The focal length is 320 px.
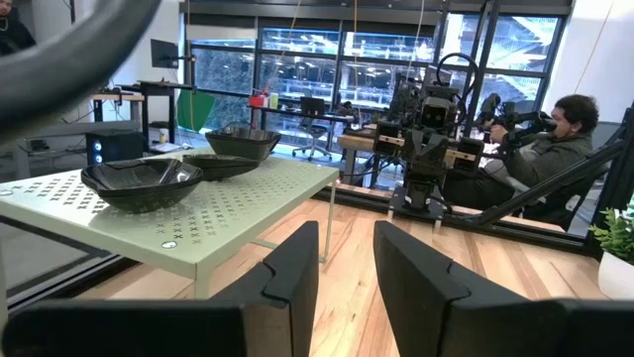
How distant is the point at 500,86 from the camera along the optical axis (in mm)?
3729

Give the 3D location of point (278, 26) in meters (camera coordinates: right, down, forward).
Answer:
(-0.530, -2.038, 4.201)

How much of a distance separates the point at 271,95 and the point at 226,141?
4.121 meters

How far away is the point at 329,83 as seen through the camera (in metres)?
4.151

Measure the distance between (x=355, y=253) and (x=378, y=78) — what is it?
147.82 inches

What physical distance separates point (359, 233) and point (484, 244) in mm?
261

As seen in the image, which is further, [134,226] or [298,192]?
[298,192]

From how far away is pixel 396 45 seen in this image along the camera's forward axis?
151.85 inches

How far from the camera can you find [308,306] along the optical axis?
7.9 cm

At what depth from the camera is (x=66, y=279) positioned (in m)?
0.406

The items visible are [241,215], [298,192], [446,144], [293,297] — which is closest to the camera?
[293,297]

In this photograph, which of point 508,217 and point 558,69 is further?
point 558,69

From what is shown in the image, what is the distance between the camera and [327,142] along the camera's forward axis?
4263 millimetres

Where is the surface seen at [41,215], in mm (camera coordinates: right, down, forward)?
(-212, 26, 242)

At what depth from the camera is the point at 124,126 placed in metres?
3.338

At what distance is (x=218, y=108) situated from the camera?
4.615 metres

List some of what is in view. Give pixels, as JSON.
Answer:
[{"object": "seated person", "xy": [564, 129]}, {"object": "rounded plate", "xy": [142, 180]}]

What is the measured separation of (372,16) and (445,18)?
2.738ft
